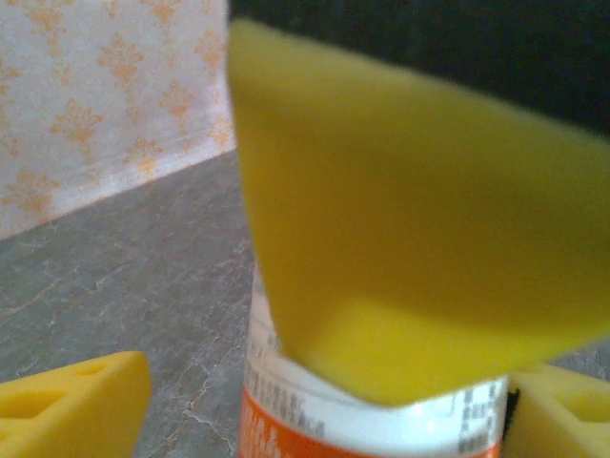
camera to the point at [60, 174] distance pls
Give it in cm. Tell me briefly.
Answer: The z-distance from the camera to the point at [60, 174] is 44.2 centimeters.
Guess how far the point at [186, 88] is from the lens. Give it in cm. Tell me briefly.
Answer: The point at [186, 88] is at a depth of 54.2 centimeters.
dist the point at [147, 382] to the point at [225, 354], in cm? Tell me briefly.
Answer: Straight-line distance, the point at [147, 382] to the point at [225, 354]: 20.2 centimeters.
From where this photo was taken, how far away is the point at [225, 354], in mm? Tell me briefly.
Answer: The camera sees the point at [225, 354] at a depth of 284 millimeters.
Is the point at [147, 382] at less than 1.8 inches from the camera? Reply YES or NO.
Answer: NO
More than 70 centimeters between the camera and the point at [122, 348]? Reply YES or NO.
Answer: NO
